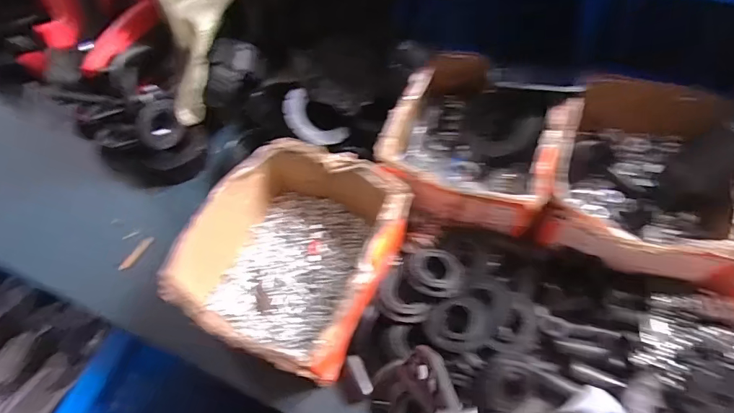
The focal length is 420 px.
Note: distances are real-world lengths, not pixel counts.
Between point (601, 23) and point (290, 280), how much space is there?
0.395 metres

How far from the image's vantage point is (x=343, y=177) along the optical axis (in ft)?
1.259

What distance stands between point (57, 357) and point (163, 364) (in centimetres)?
13.5

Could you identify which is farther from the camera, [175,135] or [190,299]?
[175,135]

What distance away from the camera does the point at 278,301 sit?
0.355m

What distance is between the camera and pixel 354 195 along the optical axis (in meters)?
0.385

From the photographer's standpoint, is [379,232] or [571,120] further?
[571,120]

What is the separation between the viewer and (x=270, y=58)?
45.1cm

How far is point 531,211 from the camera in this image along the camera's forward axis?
31.9 cm

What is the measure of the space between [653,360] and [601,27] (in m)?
0.317

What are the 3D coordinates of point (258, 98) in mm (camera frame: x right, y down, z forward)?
(-121, -120, 465)

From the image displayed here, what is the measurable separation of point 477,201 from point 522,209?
0.034 m

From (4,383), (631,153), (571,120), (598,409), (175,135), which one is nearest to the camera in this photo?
(598,409)

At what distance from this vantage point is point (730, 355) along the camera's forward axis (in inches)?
11.58

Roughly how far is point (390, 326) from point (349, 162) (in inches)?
5.40

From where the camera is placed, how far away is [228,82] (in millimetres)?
443

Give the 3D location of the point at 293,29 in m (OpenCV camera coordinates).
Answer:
(-0.081, -0.194, 0.460)

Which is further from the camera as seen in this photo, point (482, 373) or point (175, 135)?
point (175, 135)

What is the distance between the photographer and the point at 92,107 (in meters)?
0.403

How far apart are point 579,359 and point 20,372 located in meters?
0.613

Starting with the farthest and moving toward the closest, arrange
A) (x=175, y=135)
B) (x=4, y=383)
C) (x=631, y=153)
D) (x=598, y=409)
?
(x=4, y=383)
(x=175, y=135)
(x=631, y=153)
(x=598, y=409)

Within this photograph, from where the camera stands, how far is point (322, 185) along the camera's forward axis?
0.383 m

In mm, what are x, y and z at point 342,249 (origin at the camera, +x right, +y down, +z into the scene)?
(-22, 39, 378)
